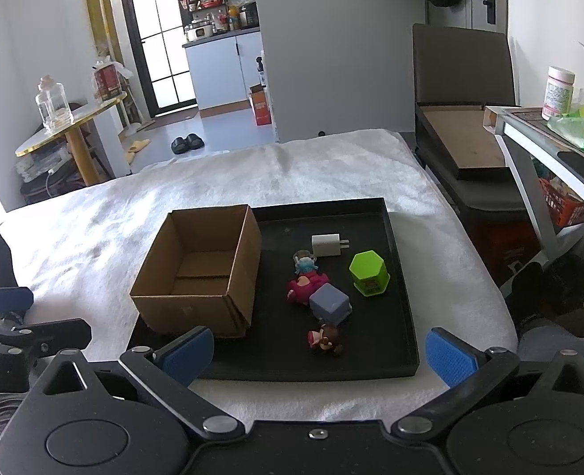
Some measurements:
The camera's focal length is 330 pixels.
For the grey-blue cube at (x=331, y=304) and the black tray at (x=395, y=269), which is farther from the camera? the black tray
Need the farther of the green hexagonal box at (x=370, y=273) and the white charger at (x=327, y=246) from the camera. the white charger
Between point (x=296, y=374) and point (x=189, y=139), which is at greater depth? point (x=189, y=139)
